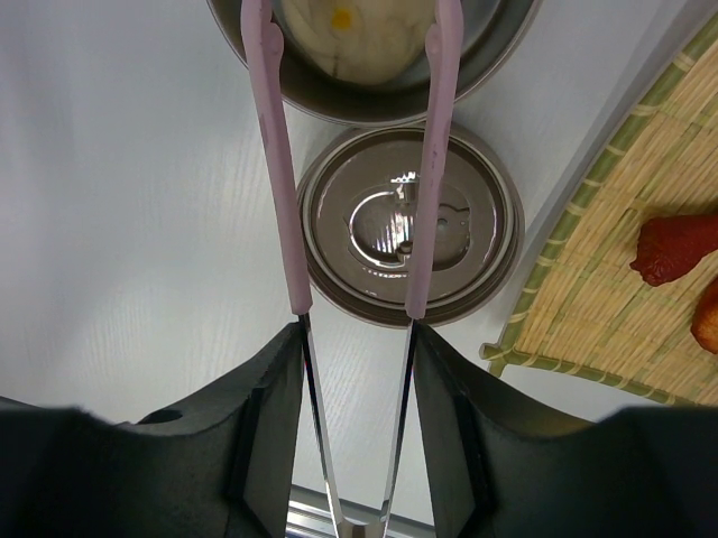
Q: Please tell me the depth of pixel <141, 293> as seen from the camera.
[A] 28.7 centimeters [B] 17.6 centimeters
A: [A]
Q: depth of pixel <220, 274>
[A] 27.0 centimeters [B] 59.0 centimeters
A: [A]
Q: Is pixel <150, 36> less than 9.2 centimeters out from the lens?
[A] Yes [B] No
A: [B]
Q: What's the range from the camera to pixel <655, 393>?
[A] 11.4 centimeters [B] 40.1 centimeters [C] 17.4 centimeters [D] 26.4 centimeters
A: [D]
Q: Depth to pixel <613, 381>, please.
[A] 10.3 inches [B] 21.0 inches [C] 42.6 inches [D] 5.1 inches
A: [A]
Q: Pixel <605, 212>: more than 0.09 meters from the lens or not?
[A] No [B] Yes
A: [B]
